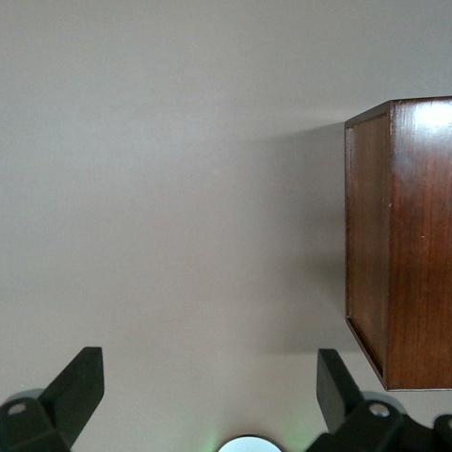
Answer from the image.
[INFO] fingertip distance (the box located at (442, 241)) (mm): 352
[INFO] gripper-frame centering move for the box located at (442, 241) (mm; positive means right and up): 247, 28
